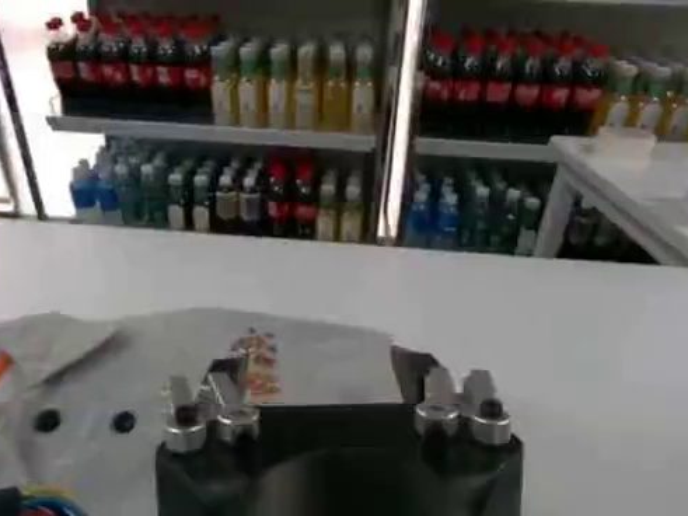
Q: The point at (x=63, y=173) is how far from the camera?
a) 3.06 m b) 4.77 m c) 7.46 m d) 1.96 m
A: d) 1.96 m
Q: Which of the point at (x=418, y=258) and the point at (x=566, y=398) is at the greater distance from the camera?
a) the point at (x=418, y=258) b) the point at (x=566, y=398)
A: a) the point at (x=418, y=258)
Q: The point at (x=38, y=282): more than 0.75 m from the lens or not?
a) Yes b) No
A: b) No
